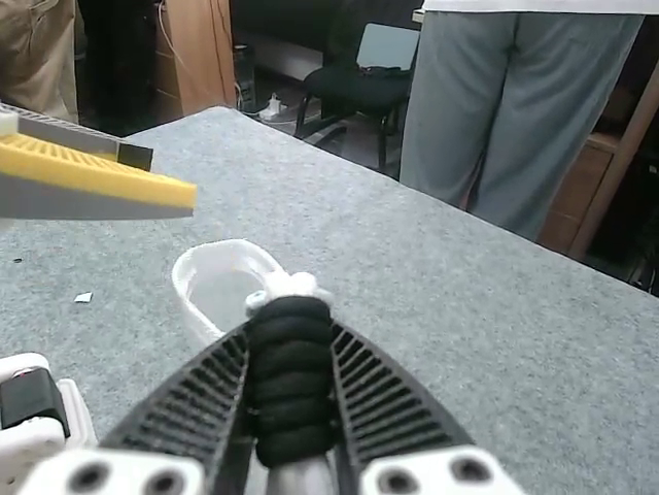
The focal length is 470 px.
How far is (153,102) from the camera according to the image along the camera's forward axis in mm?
1949

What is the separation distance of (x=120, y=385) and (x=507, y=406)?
32.7cm

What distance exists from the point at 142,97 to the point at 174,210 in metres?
1.955

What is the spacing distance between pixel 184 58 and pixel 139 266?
57.83 inches

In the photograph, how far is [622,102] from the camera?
1113 millimetres

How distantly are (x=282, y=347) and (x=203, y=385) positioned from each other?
0.066ft

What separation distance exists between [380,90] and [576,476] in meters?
1.507

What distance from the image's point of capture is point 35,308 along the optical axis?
0.464 metres

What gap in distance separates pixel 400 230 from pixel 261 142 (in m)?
0.305

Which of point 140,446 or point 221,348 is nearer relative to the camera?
point 140,446

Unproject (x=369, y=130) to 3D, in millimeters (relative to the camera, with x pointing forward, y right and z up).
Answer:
(2143, 211, 511)

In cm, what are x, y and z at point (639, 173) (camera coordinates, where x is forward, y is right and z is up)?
(135.8, 91.6, 19.8)

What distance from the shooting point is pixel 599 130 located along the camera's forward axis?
3.692 feet

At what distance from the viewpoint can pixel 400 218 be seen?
0.611m

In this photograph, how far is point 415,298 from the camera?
49.4 cm

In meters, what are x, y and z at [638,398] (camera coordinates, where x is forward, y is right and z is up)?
(0.408, 0.276, -0.136)

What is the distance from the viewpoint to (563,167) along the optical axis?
890 mm

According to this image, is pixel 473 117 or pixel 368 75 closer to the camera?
pixel 473 117

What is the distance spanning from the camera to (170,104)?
1.888m

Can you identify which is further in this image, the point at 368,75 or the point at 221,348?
the point at 368,75

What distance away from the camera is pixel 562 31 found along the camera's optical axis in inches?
28.55

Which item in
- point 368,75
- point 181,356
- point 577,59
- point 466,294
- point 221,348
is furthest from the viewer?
point 368,75

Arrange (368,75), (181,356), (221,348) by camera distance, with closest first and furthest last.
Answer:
(221,348) < (181,356) < (368,75)
